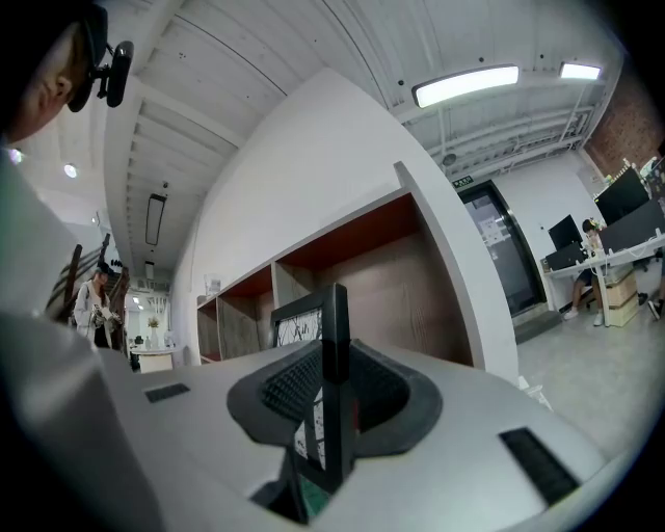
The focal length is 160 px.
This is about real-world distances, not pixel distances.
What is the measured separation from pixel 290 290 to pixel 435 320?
0.848 feet

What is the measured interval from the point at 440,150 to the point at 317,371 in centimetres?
249.1

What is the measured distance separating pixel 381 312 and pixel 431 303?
0.090 meters

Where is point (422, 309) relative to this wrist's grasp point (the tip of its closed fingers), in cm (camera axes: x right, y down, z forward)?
(15.3, 2.2, 13.6)

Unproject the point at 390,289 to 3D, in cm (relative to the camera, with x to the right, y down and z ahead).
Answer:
(10.0, 4.5, 28.1)

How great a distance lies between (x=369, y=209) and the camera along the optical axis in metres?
0.188

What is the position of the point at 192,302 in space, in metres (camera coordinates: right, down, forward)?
(-1.243, 0.330, 1.062)

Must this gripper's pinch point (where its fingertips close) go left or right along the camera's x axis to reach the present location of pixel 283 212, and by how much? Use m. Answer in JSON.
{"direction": "left", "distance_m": 0.170}

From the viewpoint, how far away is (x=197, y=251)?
1.176 metres

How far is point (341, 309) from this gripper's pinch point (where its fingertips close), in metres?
0.024

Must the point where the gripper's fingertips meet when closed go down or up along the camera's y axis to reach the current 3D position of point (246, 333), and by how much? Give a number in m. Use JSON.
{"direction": "down", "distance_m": 0.166}

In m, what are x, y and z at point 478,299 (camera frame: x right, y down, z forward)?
(0.221, 0.054, 0.192)

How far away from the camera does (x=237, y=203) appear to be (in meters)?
0.774

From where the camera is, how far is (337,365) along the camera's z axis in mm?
99

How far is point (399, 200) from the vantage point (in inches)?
6.85

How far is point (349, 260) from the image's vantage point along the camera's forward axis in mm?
341

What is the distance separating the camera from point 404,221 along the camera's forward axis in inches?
8.87

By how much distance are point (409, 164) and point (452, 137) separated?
2197 millimetres

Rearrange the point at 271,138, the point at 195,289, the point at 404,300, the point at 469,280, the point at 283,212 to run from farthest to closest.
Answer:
1. the point at 195,289
2. the point at 271,138
3. the point at 283,212
4. the point at 404,300
5. the point at 469,280

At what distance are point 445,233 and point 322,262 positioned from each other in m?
0.240

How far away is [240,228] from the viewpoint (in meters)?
0.669

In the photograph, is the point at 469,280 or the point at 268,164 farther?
the point at 268,164

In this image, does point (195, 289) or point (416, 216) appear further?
point (195, 289)

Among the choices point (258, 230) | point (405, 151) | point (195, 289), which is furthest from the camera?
point (195, 289)

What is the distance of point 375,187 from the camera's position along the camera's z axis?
0.327m

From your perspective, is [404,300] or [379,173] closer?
[404,300]

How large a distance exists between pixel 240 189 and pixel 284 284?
86.0 centimetres
